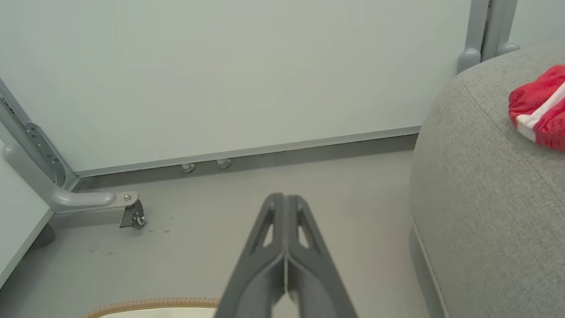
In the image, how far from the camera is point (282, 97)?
2.367 feet

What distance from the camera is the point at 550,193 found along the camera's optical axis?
0.807ft

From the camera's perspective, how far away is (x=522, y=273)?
24.2 centimetres

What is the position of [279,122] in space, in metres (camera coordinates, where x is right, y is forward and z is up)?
(-0.007, 0.758, 0.082)

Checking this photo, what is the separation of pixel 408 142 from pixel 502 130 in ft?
1.758

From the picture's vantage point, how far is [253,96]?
72.1 cm

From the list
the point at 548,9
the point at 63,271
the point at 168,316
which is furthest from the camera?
the point at 63,271

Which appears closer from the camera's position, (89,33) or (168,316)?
(168,316)

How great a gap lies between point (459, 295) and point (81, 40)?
759 mm

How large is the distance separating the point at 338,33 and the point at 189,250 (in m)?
0.527

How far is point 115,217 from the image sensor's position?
2.698 feet

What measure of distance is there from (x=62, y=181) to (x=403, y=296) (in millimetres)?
850

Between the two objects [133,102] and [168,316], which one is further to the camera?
[133,102]

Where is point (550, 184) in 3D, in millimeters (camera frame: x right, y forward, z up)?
(200, 250, -19)

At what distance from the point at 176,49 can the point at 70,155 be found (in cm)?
42.7

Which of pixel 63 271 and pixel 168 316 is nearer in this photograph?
pixel 168 316

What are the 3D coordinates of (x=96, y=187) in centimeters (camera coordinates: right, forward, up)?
(-53.2, 93.3, -8.2)

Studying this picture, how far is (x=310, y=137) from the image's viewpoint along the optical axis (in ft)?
2.563

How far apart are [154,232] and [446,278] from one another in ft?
2.015

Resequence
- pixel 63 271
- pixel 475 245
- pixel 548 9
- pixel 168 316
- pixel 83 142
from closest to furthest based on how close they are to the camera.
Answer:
pixel 475 245, pixel 168 316, pixel 548 9, pixel 63 271, pixel 83 142

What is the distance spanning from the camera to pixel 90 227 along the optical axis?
81.2 cm

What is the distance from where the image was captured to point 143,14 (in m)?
0.625

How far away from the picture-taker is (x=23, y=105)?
0.748 m
